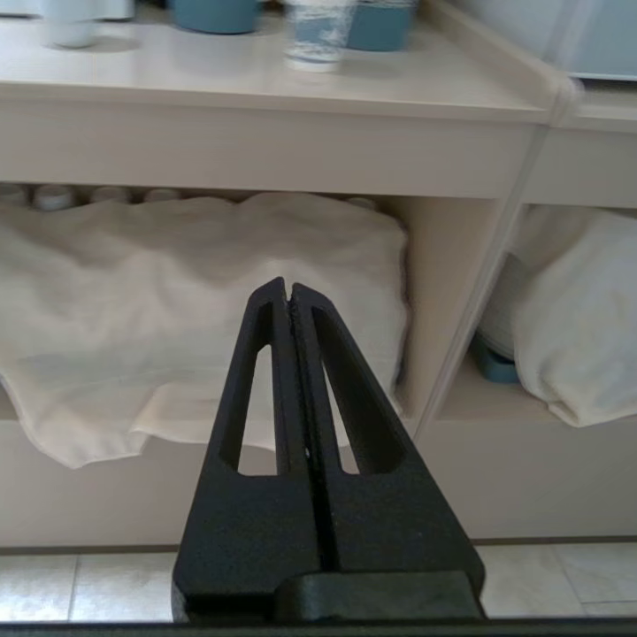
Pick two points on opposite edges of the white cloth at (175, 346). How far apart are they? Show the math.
Physical size ≈ 36.9 cm
Edge pixels: (171, 202), (178, 440)
Apparent size = √((178 − 171)² + (440 − 202)²) = 238 px
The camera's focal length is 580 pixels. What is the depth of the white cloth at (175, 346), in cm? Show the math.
Distance from the camera = focal length × physical size ÷ apparent size = 580 × 36.9 ÷ 238 = 89.9 cm
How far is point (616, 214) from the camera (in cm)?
81.1
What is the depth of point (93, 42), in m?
0.658
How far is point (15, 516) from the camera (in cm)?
100.5
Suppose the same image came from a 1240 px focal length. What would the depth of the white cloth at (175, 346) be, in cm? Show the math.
Distance from the camera = focal length × physical size ÷ apparent size = 1240 × 36.9 ÷ 238 = 192.3 cm
